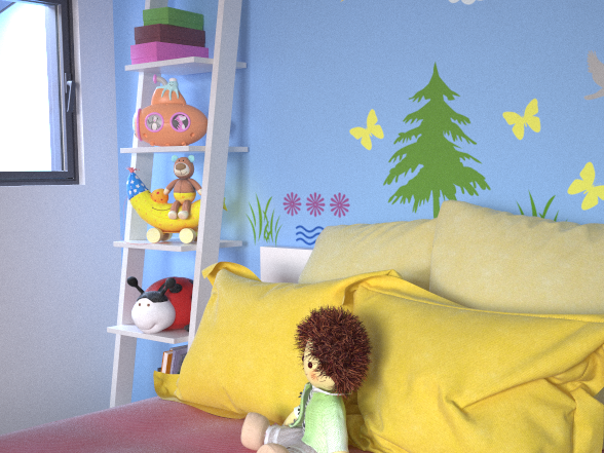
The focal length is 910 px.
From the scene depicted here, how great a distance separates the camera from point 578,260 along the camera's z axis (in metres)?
1.95

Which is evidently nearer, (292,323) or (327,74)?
(292,323)

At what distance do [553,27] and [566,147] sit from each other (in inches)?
11.7

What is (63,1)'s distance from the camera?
131 inches

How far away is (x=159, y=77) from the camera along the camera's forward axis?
296 cm

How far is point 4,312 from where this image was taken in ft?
10.2

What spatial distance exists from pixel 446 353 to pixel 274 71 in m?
1.45

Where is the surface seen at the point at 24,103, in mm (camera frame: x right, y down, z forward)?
(-976, -431, 3230)

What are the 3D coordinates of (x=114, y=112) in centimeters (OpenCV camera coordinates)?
(-70, -43, 345)

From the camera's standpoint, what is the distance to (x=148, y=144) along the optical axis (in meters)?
3.11

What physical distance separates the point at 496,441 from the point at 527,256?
52 cm

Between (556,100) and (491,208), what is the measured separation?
0.32 metres

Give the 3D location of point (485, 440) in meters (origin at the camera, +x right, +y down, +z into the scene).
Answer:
(0.33, 0.38, 1.61)

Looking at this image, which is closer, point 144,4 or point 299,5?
point 299,5

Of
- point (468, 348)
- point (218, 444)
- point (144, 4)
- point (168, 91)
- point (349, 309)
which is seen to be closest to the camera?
point (468, 348)

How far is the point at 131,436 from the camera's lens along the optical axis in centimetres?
201

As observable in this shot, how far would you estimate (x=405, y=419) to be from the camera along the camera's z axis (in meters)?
1.72

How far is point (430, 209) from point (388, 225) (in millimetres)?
221

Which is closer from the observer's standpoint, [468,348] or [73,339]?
[468,348]

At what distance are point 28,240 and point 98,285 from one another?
34 cm

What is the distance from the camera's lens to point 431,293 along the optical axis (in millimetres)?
1961

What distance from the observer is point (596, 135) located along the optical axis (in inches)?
87.5

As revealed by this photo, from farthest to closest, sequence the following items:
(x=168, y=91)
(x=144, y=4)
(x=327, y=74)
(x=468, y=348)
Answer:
(x=144, y=4)
(x=168, y=91)
(x=327, y=74)
(x=468, y=348)
